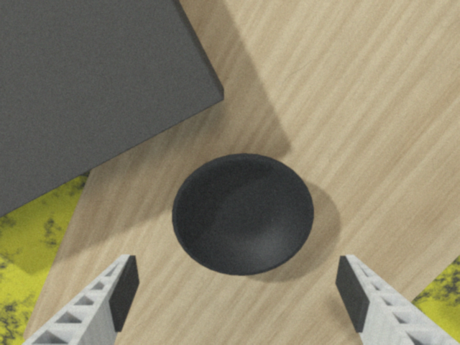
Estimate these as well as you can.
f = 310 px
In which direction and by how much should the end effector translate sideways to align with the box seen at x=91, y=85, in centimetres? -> Left 7.7 centimetres.
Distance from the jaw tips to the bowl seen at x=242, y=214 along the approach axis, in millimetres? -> 104 millimetres.
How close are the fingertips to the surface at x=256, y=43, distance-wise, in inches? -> 5.5 inches.
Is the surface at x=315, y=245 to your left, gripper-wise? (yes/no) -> No.
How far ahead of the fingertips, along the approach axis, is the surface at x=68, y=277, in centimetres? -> 10.5 centimetres.
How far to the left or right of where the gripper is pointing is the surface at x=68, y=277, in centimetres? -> Left 14.4 centimetres.
